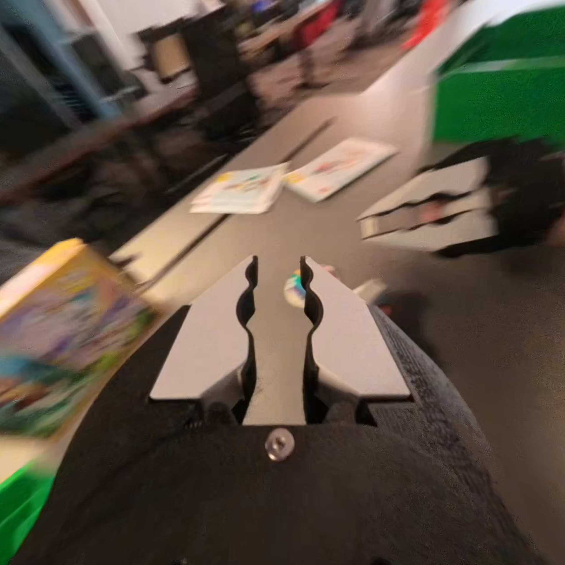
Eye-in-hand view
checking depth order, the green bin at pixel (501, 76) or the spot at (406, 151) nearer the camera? the green bin at pixel (501, 76)
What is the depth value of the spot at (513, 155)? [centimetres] 19.2 centimetres
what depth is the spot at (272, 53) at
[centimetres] 438.8 centimetres
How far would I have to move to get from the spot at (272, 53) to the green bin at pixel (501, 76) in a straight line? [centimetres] 571.7 centimetres
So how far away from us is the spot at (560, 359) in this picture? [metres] 0.198 metres
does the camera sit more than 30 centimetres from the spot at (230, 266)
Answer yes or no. yes
